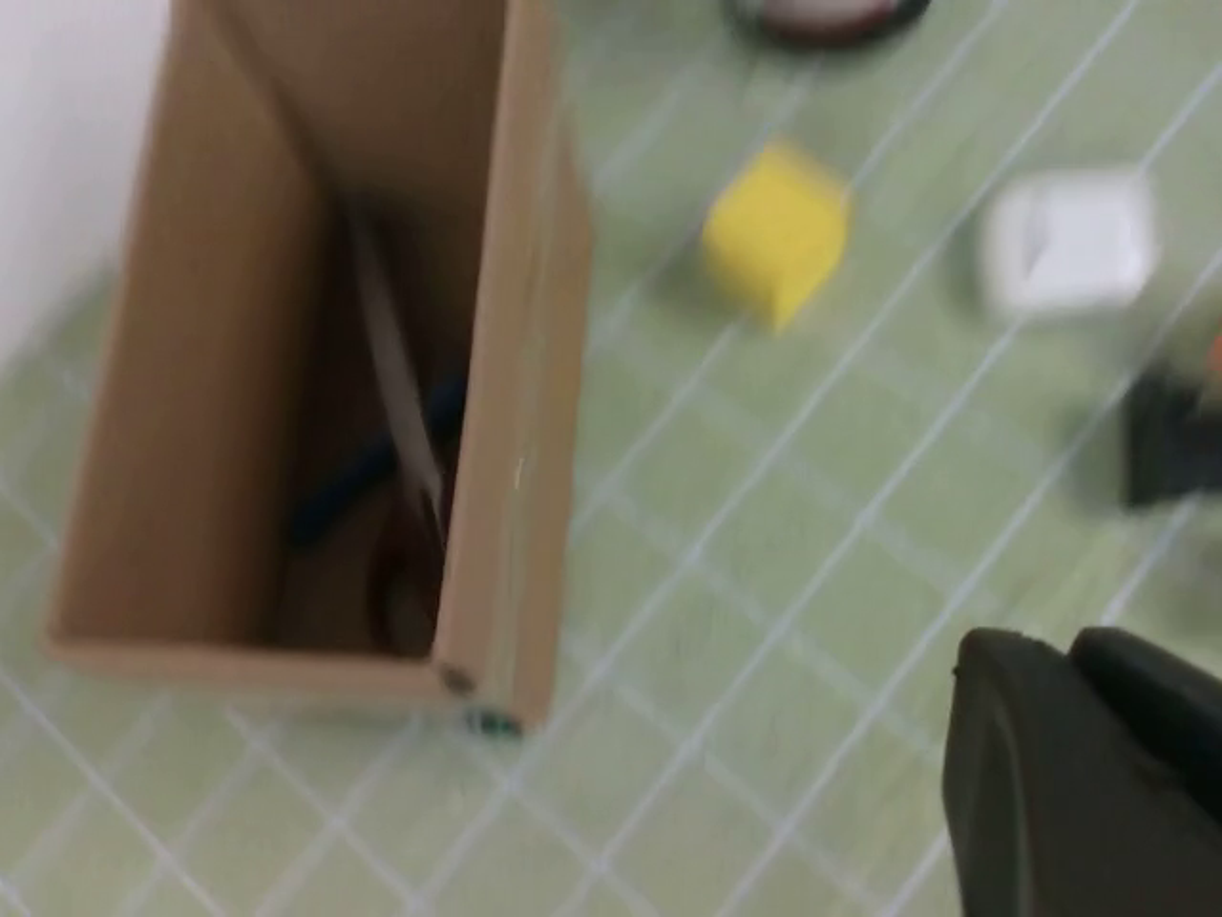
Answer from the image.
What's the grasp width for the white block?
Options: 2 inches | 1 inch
2 inches
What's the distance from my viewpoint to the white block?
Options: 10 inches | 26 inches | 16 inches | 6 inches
16 inches
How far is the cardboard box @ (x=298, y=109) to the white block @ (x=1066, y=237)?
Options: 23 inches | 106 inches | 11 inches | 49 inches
11 inches
